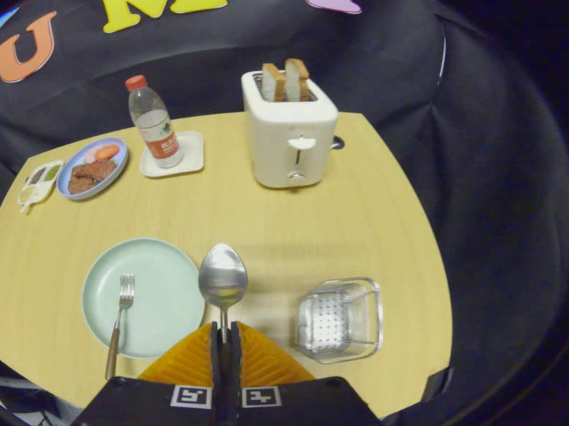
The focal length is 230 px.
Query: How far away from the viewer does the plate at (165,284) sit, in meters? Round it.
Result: 0.29 meters.
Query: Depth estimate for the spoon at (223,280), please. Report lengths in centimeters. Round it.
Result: 15 centimeters.
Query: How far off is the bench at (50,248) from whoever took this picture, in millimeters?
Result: 279 millimeters.
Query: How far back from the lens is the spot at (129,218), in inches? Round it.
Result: 14 inches.
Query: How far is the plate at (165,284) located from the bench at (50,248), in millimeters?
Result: 294 millimeters.
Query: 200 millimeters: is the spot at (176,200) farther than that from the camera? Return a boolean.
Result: True
